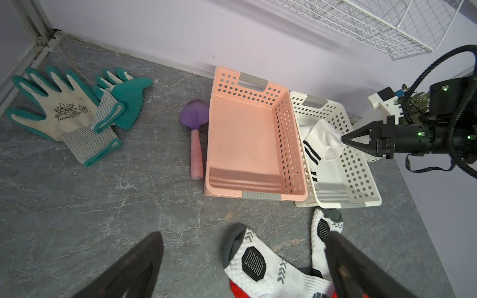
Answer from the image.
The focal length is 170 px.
Seen from the wrist camera, if a straight sideways move brings the gripper against the pink handle, which side of the pink handle, left or right, stays untouched? Left.
Should a stitched panorama frame go on the right or left edge to reveal more space on the side of the gripper opposite the pink handle? Right.
